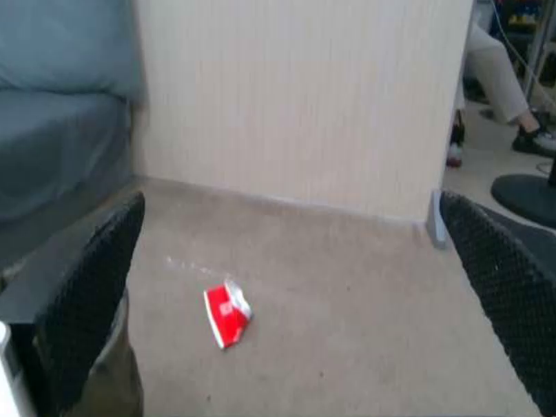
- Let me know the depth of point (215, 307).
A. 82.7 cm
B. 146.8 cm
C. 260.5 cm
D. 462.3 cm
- A
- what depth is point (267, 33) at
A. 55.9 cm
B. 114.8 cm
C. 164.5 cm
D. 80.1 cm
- B
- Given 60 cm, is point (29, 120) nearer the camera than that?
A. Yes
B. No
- B
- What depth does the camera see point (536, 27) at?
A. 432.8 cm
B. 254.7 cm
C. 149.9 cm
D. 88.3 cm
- B
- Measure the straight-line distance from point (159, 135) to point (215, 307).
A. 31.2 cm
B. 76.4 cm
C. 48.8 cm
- B
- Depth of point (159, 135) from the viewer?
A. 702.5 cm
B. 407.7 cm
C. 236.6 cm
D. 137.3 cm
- D
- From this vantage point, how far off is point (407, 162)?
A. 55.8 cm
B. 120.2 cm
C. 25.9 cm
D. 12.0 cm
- B
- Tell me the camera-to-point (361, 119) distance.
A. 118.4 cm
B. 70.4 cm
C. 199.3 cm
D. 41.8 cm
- A
